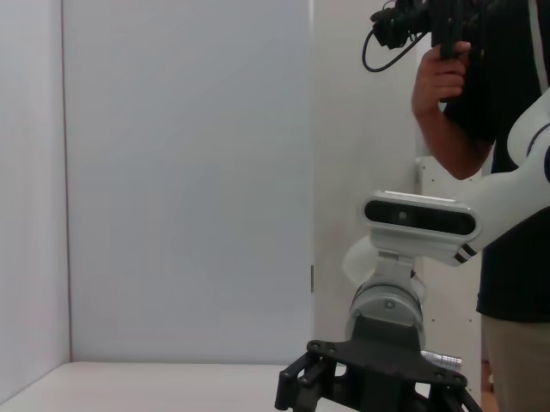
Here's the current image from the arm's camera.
(1) distance camera the spot at (287,276)
Solution: 79.6 cm
(2) Is the spot at (367,104) at less than 90 cm from the camera?
Solution: no
(3) The spot at (401,87) and the spot at (18,294): which one is nearer to the camera?
Solution: the spot at (18,294)
(4) Length of the straight line joining the spot at (173,386) and the spot at (287,276)?
Solution: 22.5 cm
(5) Where along the depth axis is the spot at (539,85), counting from the camera?
Solution: 71.5 cm
(6) Please tell me the depth of the spot at (173,386) as seen from the camera.
Solution: 72.4 cm
(7) Estimate depth: the spot at (61,309).
Solution: 79.6 cm
